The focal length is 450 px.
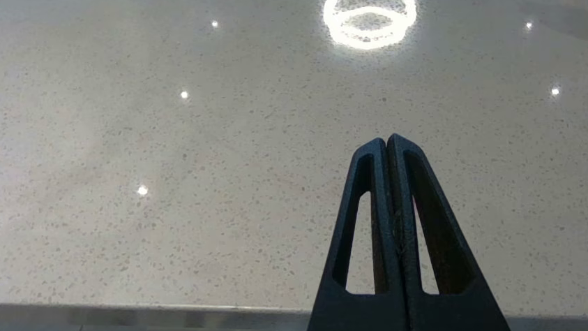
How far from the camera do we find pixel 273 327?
1.099 feet

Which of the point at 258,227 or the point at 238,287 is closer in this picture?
the point at 238,287

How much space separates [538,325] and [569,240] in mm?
76

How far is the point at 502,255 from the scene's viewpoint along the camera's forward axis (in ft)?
1.06

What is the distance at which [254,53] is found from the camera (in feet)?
1.75

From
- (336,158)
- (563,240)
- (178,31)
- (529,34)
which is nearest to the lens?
(563,240)

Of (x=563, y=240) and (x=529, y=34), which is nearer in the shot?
(x=563, y=240)

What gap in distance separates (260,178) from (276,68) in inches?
6.34

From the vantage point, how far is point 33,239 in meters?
0.39

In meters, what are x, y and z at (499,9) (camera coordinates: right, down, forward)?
(0.265, -0.202, 0.547)

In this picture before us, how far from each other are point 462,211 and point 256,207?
0.570ft

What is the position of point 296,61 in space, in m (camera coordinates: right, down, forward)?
(0.004, -0.119, 0.516)

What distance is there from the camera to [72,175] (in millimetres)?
436

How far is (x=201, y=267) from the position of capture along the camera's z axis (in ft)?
1.16

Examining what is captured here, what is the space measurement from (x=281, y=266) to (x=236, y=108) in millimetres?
193

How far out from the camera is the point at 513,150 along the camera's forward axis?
1.285 ft

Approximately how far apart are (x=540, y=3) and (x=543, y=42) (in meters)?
0.10

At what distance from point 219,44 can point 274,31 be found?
0.226 feet

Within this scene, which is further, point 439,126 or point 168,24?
point 168,24

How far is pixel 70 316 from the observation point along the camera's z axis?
0.36m

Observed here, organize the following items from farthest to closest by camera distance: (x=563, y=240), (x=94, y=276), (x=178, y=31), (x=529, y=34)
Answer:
(x=178, y=31) → (x=529, y=34) → (x=94, y=276) → (x=563, y=240)

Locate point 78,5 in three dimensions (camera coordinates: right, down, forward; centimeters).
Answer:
(-29.2, -21.8, 65.2)

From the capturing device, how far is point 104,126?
1.566 ft
